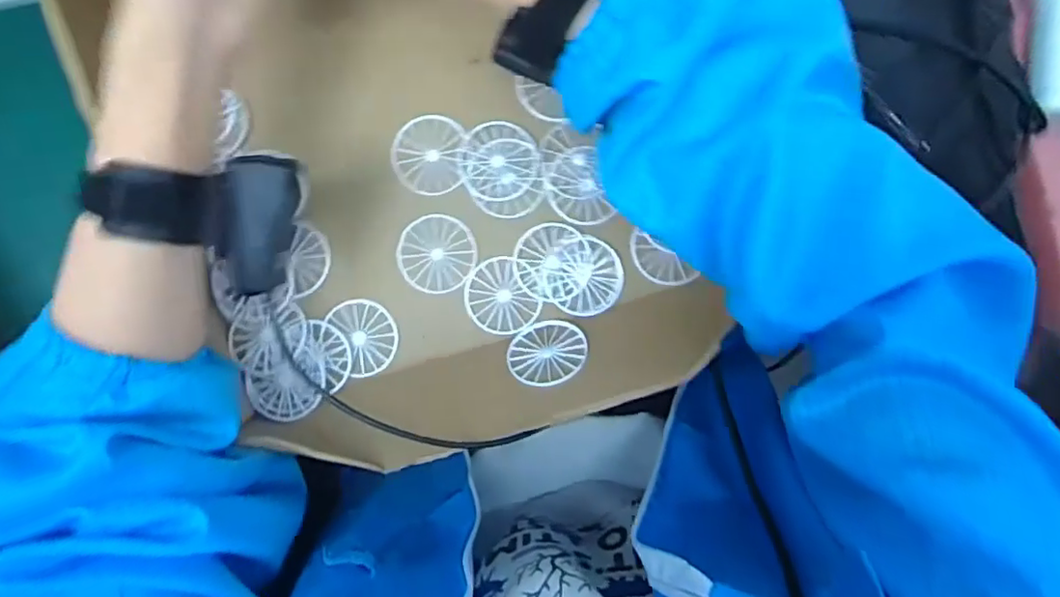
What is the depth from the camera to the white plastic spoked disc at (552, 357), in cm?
39.4
